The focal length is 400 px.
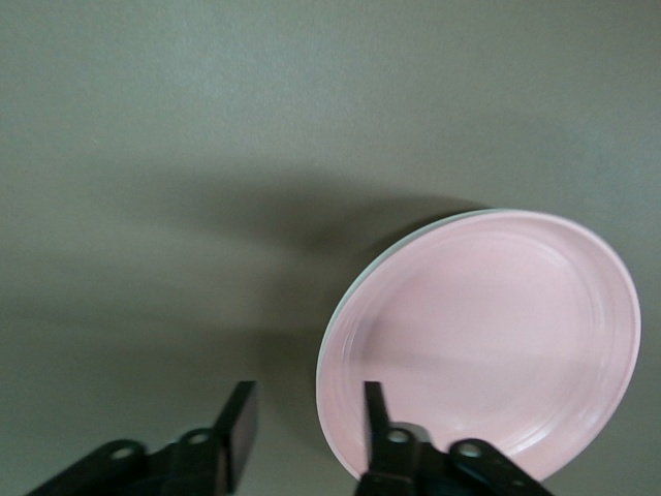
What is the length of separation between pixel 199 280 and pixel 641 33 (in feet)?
0.925

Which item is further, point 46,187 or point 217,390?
point 217,390

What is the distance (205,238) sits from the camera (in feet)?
0.733

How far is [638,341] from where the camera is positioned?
255 mm

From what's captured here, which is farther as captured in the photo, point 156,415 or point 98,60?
point 156,415

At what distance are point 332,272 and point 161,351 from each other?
113mm

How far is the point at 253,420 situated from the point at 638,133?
0.264 meters

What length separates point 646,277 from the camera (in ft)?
0.865

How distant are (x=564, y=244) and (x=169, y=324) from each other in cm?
23.7

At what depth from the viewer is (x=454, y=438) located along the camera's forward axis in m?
0.270

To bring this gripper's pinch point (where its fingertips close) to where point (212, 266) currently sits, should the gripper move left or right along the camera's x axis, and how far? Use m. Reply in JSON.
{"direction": "left", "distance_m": 0.059}

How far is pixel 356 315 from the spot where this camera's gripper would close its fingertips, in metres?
0.073

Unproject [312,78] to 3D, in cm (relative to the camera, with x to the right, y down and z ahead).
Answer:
(-1.1, -9.1, 20.7)

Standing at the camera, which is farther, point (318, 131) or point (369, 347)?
point (369, 347)

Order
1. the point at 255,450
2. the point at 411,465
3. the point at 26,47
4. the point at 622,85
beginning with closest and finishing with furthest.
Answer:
the point at 411,465, the point at 26,47, the point at 622,85, the point at 255,450

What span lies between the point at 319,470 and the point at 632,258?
0.830 feet

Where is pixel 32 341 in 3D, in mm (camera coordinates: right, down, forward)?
(-173, 51, 227)

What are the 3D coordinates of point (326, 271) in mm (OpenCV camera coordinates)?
(-4, 11, 237)

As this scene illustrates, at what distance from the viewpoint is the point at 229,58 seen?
0.656 feet

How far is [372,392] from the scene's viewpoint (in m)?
0.150

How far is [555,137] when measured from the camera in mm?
230

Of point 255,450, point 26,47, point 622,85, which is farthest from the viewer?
point 255,450

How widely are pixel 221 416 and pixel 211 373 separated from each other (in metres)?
0.123

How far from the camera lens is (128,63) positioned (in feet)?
0.641

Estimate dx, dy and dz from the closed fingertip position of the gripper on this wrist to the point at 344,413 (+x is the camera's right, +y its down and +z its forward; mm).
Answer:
(17, 36, 78)

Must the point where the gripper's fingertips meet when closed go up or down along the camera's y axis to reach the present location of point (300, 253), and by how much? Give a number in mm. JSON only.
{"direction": "up", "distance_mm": 62}

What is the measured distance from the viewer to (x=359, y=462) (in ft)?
0.822
